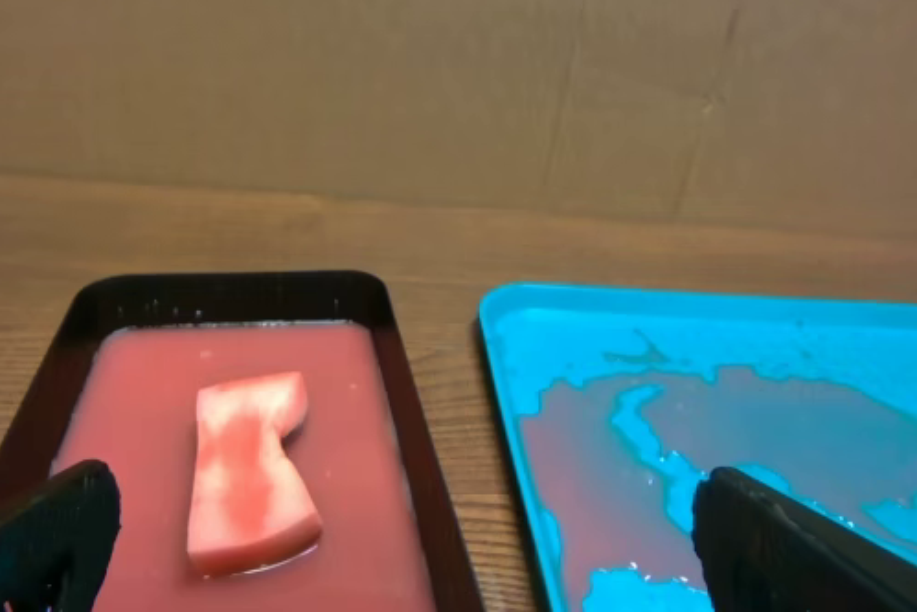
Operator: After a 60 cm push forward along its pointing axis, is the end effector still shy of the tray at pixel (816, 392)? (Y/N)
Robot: N.
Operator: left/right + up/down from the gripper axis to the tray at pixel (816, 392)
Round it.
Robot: Right by 27 cm, down by 16 cm.
